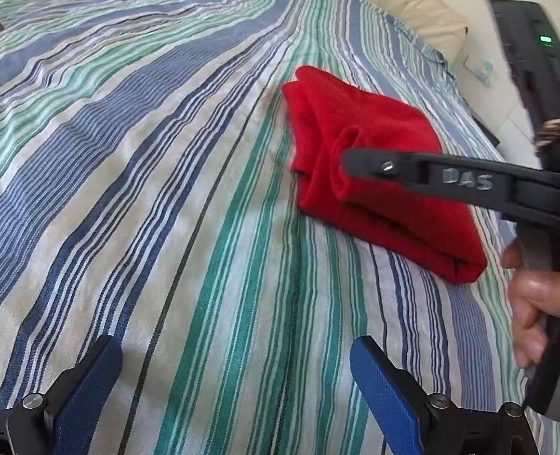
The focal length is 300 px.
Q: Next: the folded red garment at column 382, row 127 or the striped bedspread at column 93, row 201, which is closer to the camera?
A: The striped bedspread.
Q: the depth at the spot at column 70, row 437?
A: 0.050 meters.
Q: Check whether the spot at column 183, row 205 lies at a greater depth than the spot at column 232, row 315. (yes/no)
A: Yes.
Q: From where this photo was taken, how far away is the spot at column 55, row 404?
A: 0.052 meters.
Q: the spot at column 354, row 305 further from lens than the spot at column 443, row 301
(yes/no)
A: No.
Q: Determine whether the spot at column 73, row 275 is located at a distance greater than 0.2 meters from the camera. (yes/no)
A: No.
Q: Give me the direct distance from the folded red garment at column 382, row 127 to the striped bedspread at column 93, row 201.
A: 0.252 meters.
